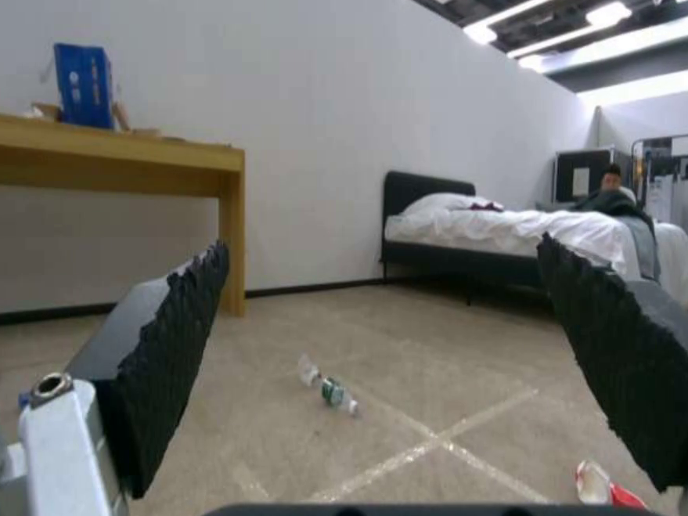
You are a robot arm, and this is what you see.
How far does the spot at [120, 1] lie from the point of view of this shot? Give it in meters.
approximately 2.29 m
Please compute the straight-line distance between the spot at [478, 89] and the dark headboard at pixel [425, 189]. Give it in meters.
approximately 1.33 m
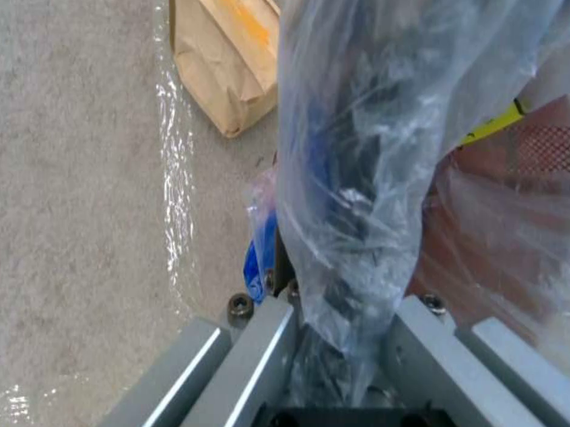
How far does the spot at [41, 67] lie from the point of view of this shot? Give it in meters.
approximately 0.36 m
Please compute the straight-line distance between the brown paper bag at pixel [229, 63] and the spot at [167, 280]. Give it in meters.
approximately 0.22 m
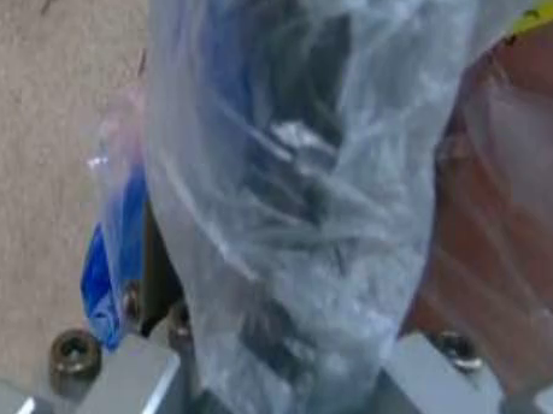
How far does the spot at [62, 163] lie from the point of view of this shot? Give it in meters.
approximately 0.37 m
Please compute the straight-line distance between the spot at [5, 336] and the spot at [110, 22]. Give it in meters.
approximately 0.17 m
